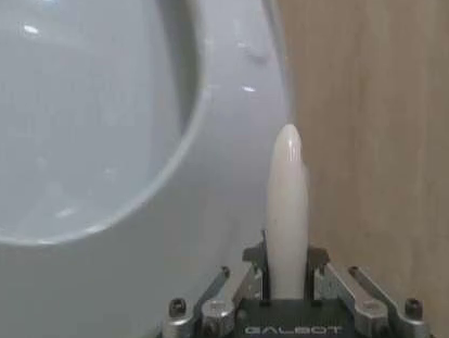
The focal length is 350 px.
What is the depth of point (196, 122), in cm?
25.1
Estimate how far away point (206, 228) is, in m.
0.255
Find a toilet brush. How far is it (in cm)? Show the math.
Pixel: (289, 209)
Edges: (267, 211), (308, 211)
Apparent size = 308 - 267 = 41 px
Real size ≈ 2.0 cm
Depth = focal length × real size / apparent size = 350 × 2.0 / 41 = 17.1 cm
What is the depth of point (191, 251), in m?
0.249
